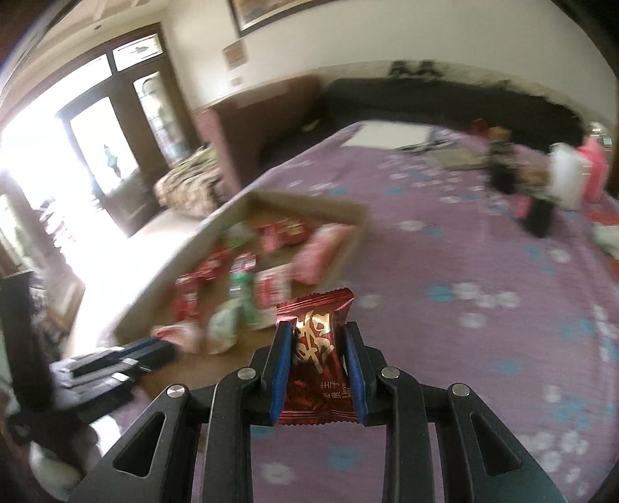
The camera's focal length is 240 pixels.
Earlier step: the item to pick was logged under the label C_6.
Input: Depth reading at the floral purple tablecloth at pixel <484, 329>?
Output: ~17.6 cm
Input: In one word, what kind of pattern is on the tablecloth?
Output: Floral
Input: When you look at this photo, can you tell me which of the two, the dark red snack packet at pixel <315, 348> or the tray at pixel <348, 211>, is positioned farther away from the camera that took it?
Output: the tray
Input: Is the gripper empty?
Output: No, it is holding a wrapped packet.
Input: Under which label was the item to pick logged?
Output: Label C_6
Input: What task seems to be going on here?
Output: The gripper is moving a wrapped snack into or out of an open box on the table.
